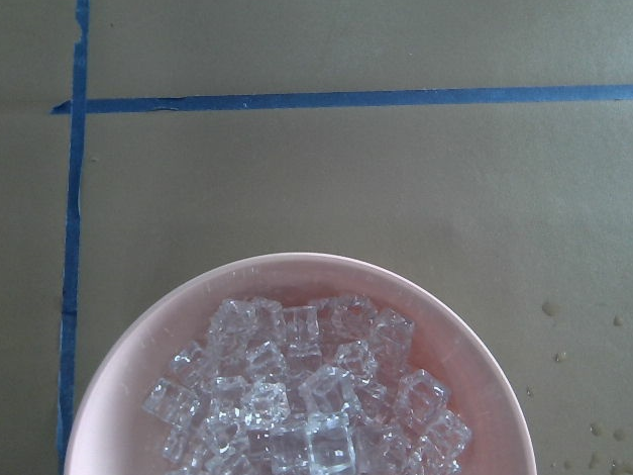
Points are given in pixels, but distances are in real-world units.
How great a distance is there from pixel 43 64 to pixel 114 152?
0.269ft

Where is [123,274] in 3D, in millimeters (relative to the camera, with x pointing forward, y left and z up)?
(310, 128, -24)

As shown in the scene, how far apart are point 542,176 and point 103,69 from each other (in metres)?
0.31

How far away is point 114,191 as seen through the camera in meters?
0.32

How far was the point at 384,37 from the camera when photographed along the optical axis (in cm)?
32.0

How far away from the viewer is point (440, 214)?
1.012 ft

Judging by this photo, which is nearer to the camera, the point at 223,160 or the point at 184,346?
the point at 184,346

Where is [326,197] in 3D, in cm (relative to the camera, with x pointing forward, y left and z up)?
(31.1, -0.7, 2.7)

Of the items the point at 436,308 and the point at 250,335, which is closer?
the point at 436,308

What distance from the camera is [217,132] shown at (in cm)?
31.7

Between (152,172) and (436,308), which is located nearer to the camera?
(436,308)

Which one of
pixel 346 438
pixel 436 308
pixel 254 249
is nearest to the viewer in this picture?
pixel 436 308

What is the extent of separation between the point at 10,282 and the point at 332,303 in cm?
21.9

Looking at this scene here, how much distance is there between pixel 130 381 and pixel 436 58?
10.79 inches

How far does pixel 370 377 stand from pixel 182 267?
142mm

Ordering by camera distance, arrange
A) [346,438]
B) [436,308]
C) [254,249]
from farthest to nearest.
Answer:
1. [254,249]
2. [346,438]
3. [436,308]

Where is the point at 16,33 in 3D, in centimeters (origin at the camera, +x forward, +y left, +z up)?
(32.7, 21.1, 14.3)

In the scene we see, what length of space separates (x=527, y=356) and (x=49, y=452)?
31.4 cm

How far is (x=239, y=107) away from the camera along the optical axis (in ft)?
1.04

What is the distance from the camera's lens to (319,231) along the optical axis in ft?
1.02

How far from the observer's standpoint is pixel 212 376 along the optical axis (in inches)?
10.19

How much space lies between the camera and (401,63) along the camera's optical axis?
31.8 centimetres

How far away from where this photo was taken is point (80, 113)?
320 millimetres
